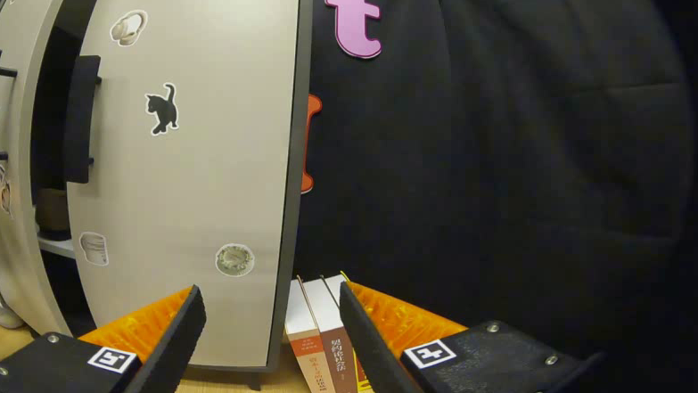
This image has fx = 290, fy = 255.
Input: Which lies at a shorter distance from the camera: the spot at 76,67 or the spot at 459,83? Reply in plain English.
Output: The spot at 76,67 and the spot at 459,83 differ in depth, and the closer of them is the spot at 76,67.
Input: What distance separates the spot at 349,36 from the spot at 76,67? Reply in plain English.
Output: A string stretched from the spot at 349,36 to the spot at 76,67 would measure 79.3 cm.
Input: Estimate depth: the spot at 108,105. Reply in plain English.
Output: Measured from the camera, the spot at 108,105 is 20.4 cm away.
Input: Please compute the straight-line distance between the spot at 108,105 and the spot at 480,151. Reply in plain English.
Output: Measured in 3D, the distance from the spot at 108,105 to the spot at 480,151 is 101.0 cm.
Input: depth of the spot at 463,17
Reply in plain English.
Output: The photo places the spot at 463,17 at a depth of 90.8 cm.
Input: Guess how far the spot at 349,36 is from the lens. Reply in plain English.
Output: The photo places the spot at 349,36 at a depth of 76.3 cm.
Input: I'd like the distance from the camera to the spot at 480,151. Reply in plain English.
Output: Measured from the camera, the spot at 480,151 is 91.4 cm away.
